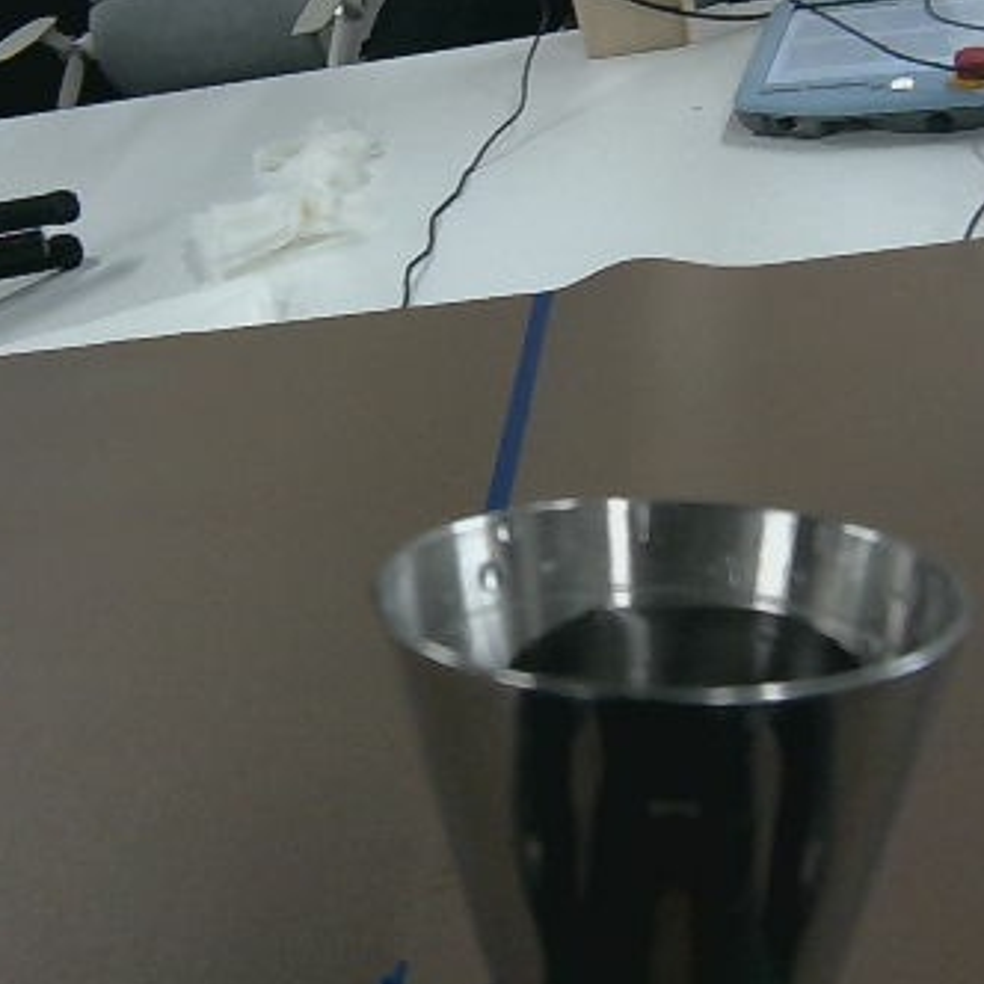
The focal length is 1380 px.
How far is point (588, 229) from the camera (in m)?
0.945
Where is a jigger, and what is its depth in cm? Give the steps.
Pixel: (650, 742)
Edge pixels: (428, 764), (908, 764)
Apparent size = 908 - 428 = 480 px
Actual size ≈ 6.7 cm
Distance from the camera = focal length × actual size / apparent size = 1380 × 6.7 / 480 = 19.3 cm
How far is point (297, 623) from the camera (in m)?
0.496
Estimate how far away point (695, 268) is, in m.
0.650
